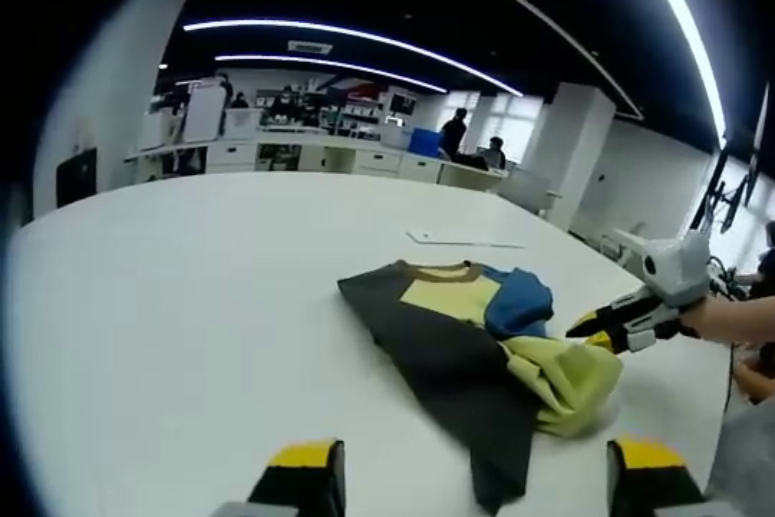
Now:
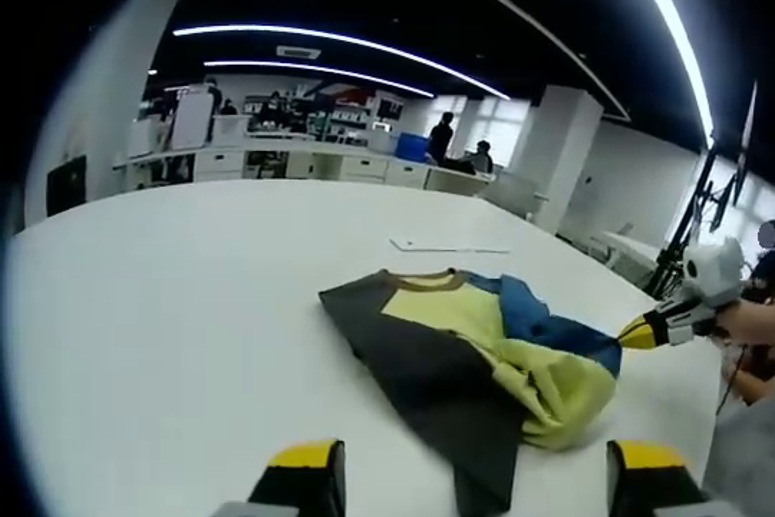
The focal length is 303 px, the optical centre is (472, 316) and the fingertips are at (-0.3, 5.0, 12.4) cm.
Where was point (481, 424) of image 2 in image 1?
[497, 412]
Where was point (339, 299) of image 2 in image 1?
[358, 288]
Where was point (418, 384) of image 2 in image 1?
[436, 372]
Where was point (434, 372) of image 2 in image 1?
[451, 361]
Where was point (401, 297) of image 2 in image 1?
[418, 287]
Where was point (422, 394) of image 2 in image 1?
[441, 381]
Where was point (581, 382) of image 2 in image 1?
[591, 371]
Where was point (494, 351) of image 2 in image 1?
[508, 341]
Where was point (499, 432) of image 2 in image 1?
[514, 420]
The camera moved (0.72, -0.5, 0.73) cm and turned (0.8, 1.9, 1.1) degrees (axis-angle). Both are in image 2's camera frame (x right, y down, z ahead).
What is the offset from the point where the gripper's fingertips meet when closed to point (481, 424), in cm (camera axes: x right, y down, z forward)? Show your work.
Same point in image 1: (497, 412)
Lens distortion: small
Without the rotation = (497, 412) rotated by (-0.8, -1.9, -1.1) degrees = (489, 416)
Disparity in x = 489 − 481 = 8 px, too small to triangulate
Estimated depth ≈ 23.0 cm
Right of the camera ≈ 0.7 cm
Down from the camera ≈ 8.5 cm
From the fingertips = (right, down, depth) − fingertips = (0.7, 8.5, 23.0) − (-0.3, 5.0, 12.4) = (1.0, 3.5, 10.6) cm
Between the fingers? no
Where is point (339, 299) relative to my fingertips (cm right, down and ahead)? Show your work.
Same point in image 1: (358, 288)
Lens distortion: small
Without the rotation = (358, 288) rotated by (-0.8, -1.9, -1.1) degrees = (346, 294)
Disparity in x = 346 − 339 = 7 px, too small to triangulate
Estimated depth ≈ 32.1 cm
Right of the camera ≈ -15.2 cm
Down from the camera ≈ -2.0 cm
From the fingertips = (right, down, depth) − fingertips = (-15.2, -2.0, 32.1) − (-0.3, 5.0, 12.4) = (-14.9, -7.0, 19.7) cm
Between the fingers? no
